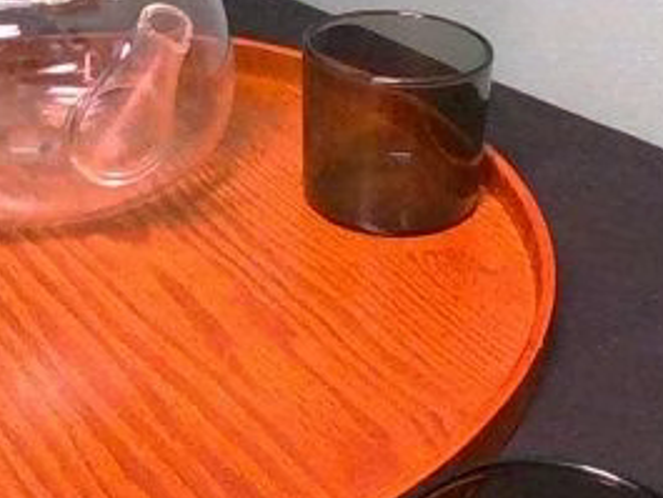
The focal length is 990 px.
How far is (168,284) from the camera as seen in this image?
32.8cm

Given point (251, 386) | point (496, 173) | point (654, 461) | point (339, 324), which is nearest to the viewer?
point (654, 461)

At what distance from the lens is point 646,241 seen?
368 mm

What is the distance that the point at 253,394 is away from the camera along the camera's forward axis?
0.921ft

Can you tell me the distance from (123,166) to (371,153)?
0.080m

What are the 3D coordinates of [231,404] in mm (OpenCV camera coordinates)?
(-27, 43, 277)

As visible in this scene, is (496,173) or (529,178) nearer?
(496,173)

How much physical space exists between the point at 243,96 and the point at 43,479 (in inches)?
9.53

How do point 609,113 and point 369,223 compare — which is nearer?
point 369,223

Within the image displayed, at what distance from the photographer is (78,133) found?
0.324 m

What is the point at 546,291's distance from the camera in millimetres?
302

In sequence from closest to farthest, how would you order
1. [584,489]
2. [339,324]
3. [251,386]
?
[584,489] → [251,386] → [339,324]

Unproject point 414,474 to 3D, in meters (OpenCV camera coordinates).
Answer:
(0.020, 0.054, 0.232)

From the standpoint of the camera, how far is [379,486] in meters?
0.249

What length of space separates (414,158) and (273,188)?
0.066 meters

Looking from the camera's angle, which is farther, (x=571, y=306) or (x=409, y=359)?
(x=571, y=306)

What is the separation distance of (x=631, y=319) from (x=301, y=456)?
12.9 centimetres

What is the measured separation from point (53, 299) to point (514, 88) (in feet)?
0.895

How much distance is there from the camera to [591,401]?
11.18 inches

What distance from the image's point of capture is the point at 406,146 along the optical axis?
340 millimetres

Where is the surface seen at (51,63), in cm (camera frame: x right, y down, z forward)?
(-8.2, -5.4, 31.8)

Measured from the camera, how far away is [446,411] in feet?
0.898

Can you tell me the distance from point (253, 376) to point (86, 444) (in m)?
0.049
